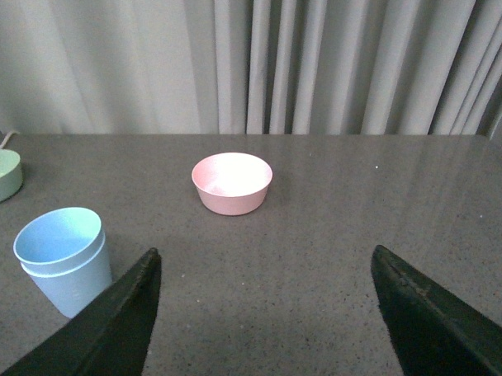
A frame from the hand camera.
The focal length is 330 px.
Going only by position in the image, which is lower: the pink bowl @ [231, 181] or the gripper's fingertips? The gripper's fingertips.
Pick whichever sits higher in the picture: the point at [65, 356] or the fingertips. The fingertips.
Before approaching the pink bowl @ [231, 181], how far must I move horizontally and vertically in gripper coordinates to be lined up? Left by 2.0 cm; down by 20.4 cm.
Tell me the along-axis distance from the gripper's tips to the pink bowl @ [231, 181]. 39.7 cm.
